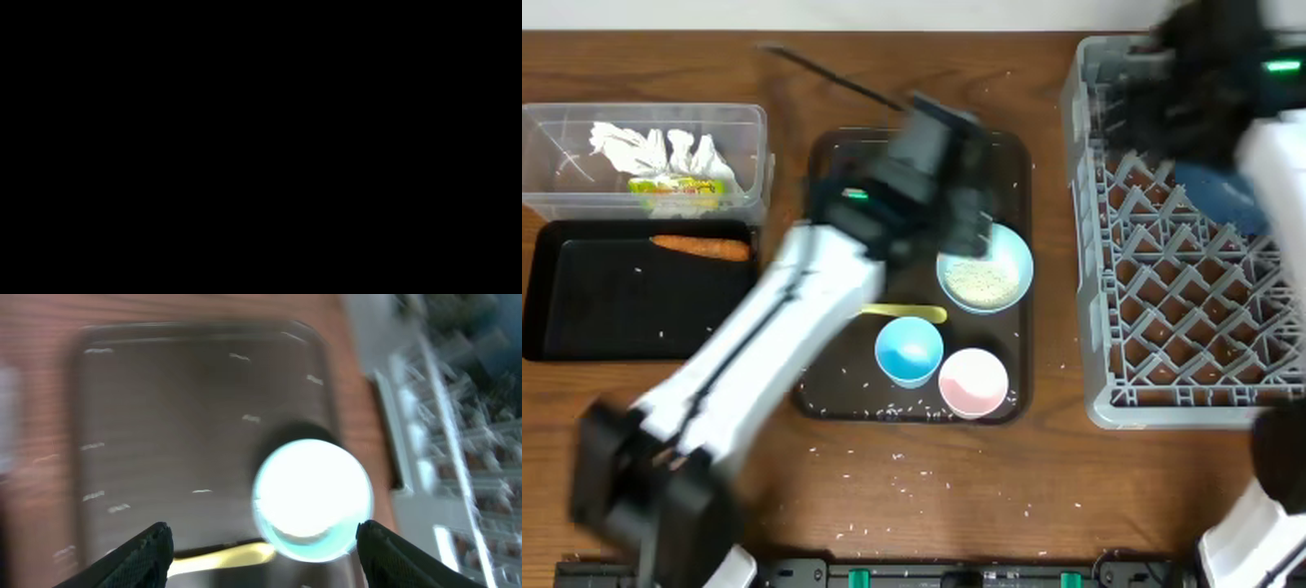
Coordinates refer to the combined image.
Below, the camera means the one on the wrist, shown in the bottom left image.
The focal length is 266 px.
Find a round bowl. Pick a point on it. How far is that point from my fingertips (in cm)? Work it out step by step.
Where the fingertips would meet: pixel (260, 535), depth ≈ 9.5 cm
Round bowl: pixel (310, 501), depth ≈ 30.0 cm
Forward = object depth - fingertip depth = 30.0 - 9.5 = 20.5 cm
Right of the fingertips ≈ 5.4 cm
Down from the fingertips ≈ 3.4 cm
Straight-line distance = √(forward² + right² + down²) = √(20.5² + 5.4² + 3.4²) = 21.5 cm
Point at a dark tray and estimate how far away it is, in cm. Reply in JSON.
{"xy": [164, 416], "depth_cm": 29.3}
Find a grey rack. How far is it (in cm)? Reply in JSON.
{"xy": [457, 441], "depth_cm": 24.8}
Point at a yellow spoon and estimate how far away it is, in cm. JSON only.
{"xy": [224, 555], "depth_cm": 27.8}
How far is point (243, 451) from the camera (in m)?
0.305
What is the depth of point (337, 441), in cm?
33.0
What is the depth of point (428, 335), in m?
0.260
